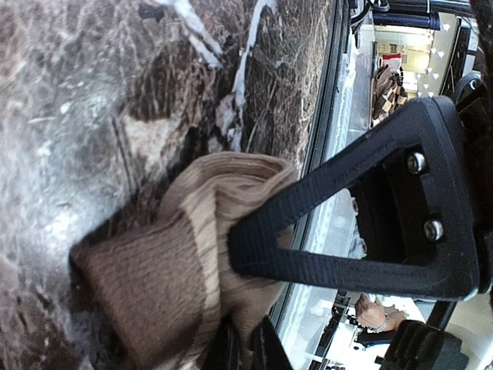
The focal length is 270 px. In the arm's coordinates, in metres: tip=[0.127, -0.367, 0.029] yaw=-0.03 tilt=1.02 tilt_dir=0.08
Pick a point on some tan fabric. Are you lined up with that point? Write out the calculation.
Tan fabric: pixel (165, 284)
Spot straight below the gripper: (207, 306)
Error right in the picture ≈ -0.027 m
Error up in the picture ≈ 0.036 m
Picture right, in the arm's axes = (cos(yaw), sin(yaw)) = (cos(-0.03), sin(-0.03)) = (1.000, -0.030)
Picture up, in the arm's axes = (-sin(yaw), cos(yaw)) = (0.030, 1.000)
Move = error right × picture right + error up × picture up = -0.027 × (1.000, -0.030) + 0.036 × (0.030, 1.000) = (-0.026, 0.037) m
Goal = tip + move = (0.127, -0.367) + (-0.026, 0.037) = (0.101, -0.330) m
Length of the move = √((-0.026)² + 0.037²) = 0.045 m
Lined up (within 0.02 m)? 0.045 ≥ 0.02, so no
